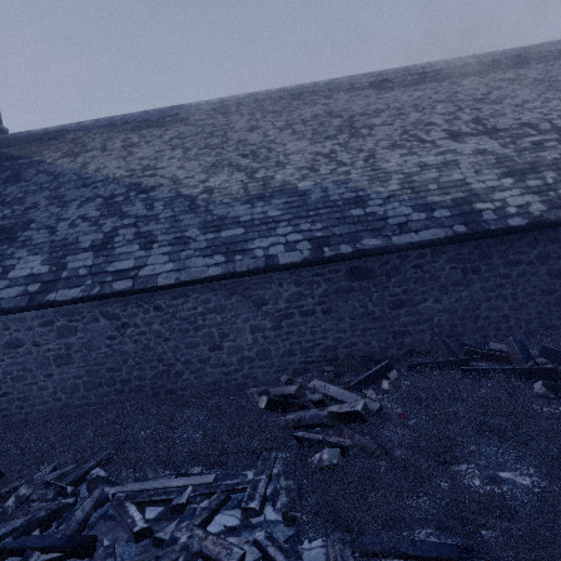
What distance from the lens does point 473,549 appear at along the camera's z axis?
3.65m

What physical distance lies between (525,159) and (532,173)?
607 mm

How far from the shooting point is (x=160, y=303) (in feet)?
28.2

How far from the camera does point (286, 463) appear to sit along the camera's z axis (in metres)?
5.53

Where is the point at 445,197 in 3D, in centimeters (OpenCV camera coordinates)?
(375, -192, 984)

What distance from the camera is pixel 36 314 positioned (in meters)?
8.37

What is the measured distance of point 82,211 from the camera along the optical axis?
34.2ft

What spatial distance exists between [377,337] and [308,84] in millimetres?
10373

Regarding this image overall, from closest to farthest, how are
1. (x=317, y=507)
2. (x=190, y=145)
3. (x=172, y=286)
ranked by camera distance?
(x=317, y=507) < (x=172, y=286) < (x=190, y=145)

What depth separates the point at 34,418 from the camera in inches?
333

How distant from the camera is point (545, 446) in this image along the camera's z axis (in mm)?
5138

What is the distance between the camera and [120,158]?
40.0 ft

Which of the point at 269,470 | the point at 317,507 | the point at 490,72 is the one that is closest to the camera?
the point at 317,507

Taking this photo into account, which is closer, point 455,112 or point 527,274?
point 527,274

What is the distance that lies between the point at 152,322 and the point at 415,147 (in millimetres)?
8400

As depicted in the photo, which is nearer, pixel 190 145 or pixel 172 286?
pixel 172 286

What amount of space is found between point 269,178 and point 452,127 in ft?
18.3

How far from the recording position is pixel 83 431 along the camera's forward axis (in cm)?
683

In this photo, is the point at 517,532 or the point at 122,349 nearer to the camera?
the point at 517,532

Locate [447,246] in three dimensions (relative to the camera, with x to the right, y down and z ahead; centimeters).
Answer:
(354, -73, 913)

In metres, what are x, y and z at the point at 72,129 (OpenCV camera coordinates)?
(-7.66, -5.51, 14.03)

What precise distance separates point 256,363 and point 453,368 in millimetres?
3973

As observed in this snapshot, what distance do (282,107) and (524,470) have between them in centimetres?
1266
